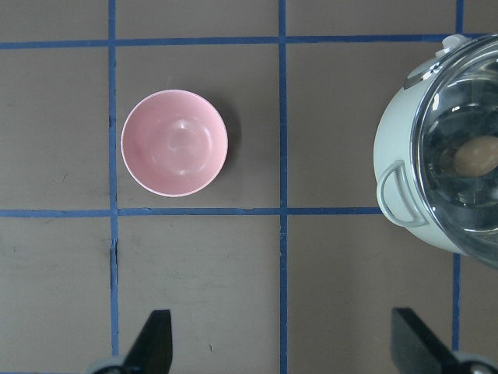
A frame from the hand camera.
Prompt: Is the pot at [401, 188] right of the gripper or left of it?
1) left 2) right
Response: 2)

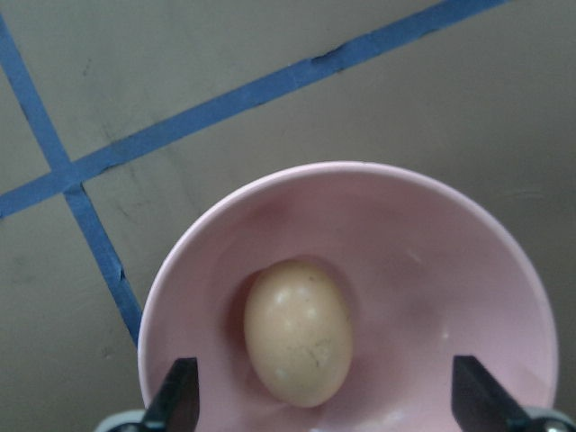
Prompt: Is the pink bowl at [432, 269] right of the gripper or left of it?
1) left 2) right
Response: 2)

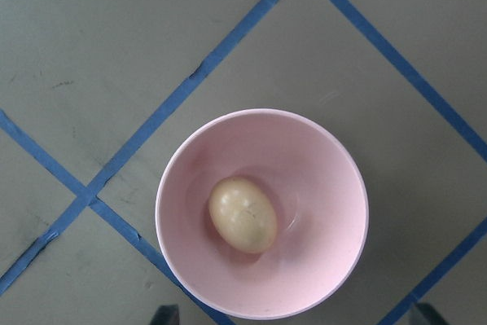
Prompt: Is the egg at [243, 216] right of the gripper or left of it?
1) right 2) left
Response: 2)

